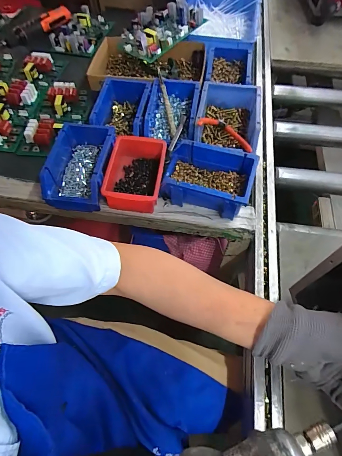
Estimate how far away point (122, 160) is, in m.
0.500
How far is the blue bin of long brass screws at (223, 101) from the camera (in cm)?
58.0
